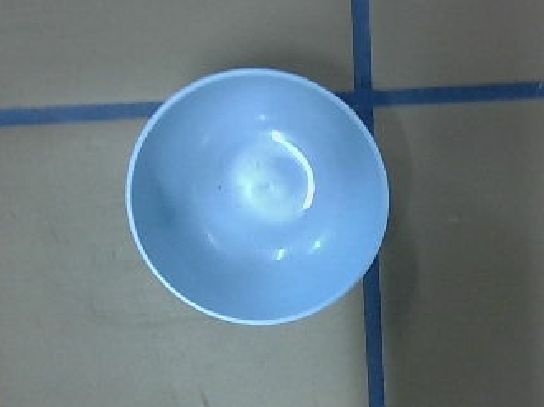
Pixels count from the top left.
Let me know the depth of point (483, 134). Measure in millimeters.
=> 432 millimeters
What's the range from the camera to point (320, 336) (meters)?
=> 0.463 meters
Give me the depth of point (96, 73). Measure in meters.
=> 0.448 meters
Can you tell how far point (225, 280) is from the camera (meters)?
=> 0.438 meters
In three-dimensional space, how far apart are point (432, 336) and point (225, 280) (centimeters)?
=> 13.0 centimeters
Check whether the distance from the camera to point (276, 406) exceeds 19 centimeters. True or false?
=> true
